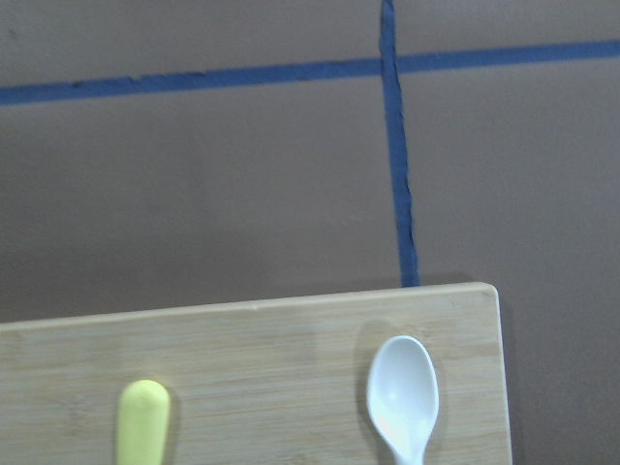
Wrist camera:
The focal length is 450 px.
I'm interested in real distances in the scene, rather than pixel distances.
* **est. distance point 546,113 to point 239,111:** 16.8 cm
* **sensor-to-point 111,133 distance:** 23.7 cm
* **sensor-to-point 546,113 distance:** 24.7 cm
